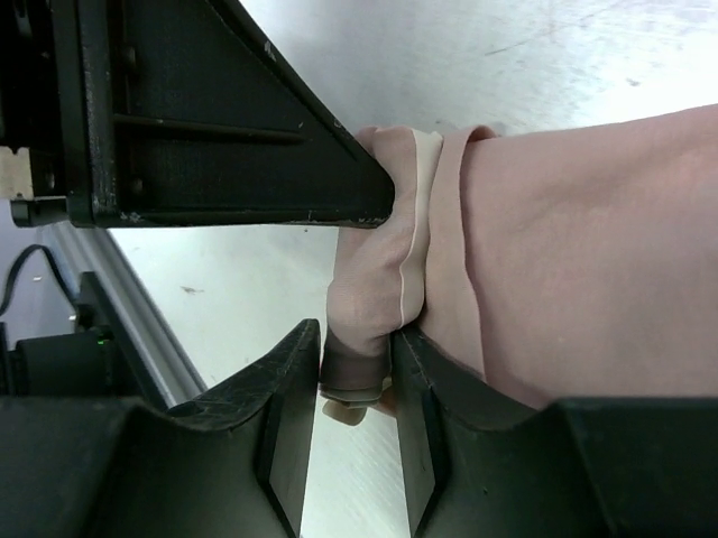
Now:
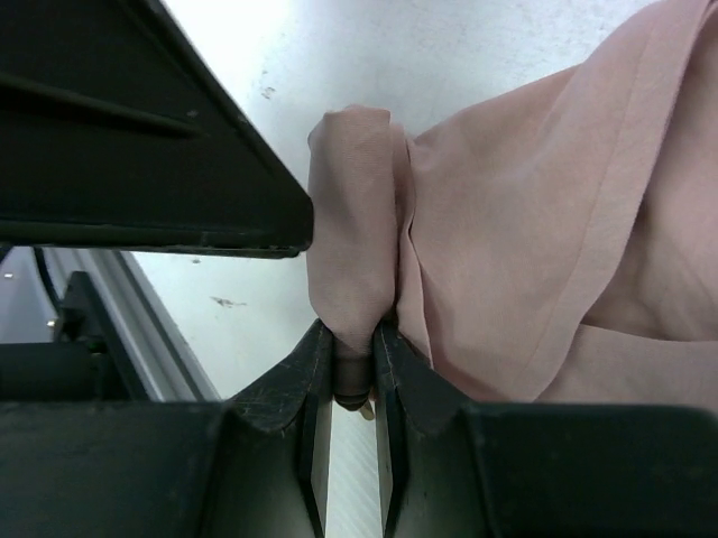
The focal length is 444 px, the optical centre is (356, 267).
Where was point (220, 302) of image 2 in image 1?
[187, 290]
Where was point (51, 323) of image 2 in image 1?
[72, 317]
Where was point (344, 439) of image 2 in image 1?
hidden
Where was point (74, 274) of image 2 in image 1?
[84, 274]
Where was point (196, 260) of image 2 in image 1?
[168, 256]
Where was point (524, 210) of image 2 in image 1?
hidden
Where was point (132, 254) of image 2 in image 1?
[124, 254]
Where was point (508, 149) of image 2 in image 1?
hidden
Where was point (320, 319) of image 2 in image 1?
moved
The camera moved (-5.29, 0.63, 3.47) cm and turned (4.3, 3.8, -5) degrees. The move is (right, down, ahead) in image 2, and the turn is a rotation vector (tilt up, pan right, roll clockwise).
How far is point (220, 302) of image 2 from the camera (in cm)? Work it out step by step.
Match in image 1: (187, 290)
Lens distortion: small
Without the rotation = (187, 290) rotated by (-4.3, -3.8, 5) degrees = (148, 308)
Shift in x = 148 - 220 = -72 px
Pixels from centre = 148 - 356 = -208 px
Depth = (focal length * move right - pixels from centre * move ahead) / shift = (444 * (-5.29) - (-208) * 3.47) / (-72) = (-2348.76 - (-721.76)) / (-72) = -1627 / (-72) = 22.6 cm
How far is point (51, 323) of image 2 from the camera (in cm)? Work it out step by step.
Match in image 1: (72, 317)
Lens distortion: small
Without the rotation = (72, 317) rotated by (-4.3, -3.8, 5) degrees = (21, 326)
Shift in x = 21 - 51 = -30 px
Pixels from centre = 21 - 356 = -335 px
Depth = (focal length * move right - pixels from centre * move ahead) / shift = (444 * (-5.29) - (-335) * 3.47) / (-30) = (-2348.76 - (-1162.45)) / (-30) = -1186.31 / (-30) = 39.5 cm
